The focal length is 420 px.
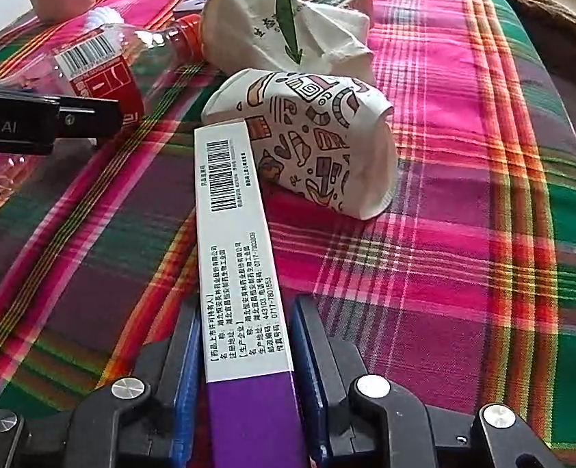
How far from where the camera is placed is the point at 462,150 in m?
0.190

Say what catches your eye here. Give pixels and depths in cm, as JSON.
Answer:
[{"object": "long white-and-purple cardboard carton", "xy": [245, 297], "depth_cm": 10.9}]

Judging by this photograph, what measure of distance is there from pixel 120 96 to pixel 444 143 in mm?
167

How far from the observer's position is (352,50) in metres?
0.179

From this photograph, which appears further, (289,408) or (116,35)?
(116,35)

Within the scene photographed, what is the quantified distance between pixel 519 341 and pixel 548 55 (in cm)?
37.4

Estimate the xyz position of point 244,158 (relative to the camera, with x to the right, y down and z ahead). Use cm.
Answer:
(-1.5, -2.6, 14.6)

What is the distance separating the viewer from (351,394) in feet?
0.265

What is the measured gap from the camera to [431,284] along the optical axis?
149mm

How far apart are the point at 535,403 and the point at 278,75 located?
0.159m

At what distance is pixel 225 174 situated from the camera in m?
0.141

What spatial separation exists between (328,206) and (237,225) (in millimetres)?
56

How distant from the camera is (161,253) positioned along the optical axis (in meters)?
0.168

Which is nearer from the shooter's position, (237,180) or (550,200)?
(237,180)

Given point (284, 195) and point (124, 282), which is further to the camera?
point (284, 195)

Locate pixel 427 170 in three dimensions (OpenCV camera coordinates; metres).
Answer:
(0.064, -0.028, 0.185)

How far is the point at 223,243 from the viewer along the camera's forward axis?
12.1cm

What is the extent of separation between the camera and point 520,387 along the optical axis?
0.121 meters
